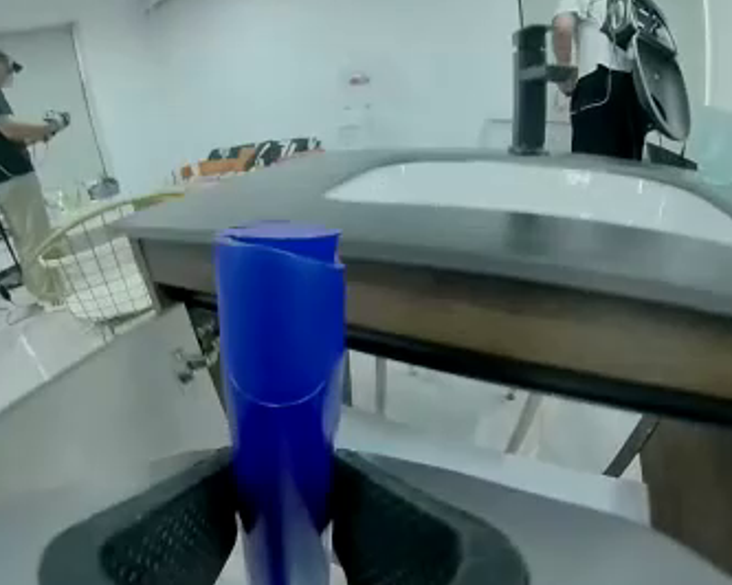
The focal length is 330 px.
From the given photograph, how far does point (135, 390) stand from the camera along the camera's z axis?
279 mm

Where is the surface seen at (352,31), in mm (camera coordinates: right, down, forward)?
(-15, -2272, 2483)

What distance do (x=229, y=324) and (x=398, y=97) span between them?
3091 mm

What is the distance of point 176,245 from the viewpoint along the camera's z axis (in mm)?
266

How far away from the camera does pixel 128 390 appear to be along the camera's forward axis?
27.3 centimetres

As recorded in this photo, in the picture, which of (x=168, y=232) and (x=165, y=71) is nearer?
(x=168, y=232)

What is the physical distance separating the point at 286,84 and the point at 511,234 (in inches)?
137.37

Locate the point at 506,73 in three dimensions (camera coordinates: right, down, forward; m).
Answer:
(1.152, -1.658, 2.292)

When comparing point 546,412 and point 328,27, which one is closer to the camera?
point 546,412

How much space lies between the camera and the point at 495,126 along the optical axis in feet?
6.716

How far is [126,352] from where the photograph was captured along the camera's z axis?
271 millimetres

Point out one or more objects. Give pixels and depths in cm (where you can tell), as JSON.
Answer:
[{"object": "blue bottle", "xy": [284, 377], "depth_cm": 8.5}, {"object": "tan wood-look band", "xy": [620, 363]}]

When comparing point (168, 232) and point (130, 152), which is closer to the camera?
point (168, 232)

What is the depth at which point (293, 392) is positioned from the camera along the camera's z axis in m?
0.087

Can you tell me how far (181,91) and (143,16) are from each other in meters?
1.156

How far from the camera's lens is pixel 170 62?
312.5cm

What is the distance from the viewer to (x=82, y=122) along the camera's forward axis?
261.7cm

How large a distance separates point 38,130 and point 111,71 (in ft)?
8.145
